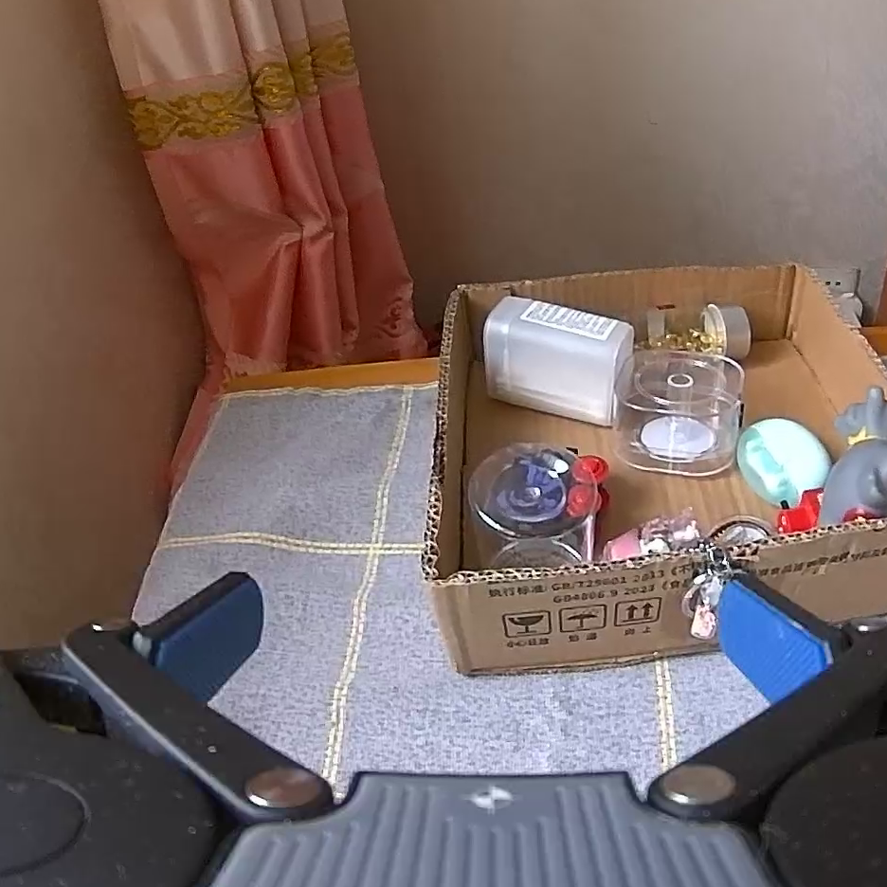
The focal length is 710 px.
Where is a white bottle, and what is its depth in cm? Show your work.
Pixel: (556, 360)
Endpoints: (541, 411), (566, 306)
Apparent size = √((566 − 541)² + (411 − 306)²) = 108 px
True size ≈ 6.6 cm
Distance from the camera = focal length × true size ÷ apparent size = 710 × 6.6 ÷ 108 = 43.4 cm
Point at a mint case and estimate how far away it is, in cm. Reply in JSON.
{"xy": [779, 455], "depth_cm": 36.0}
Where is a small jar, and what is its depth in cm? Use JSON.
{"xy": [698, 327], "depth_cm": 48.4}
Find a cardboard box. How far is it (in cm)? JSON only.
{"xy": [812, 583], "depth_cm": 28.7}
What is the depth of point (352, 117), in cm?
73.0
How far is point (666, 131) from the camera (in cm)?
88.9
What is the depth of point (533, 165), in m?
0.94
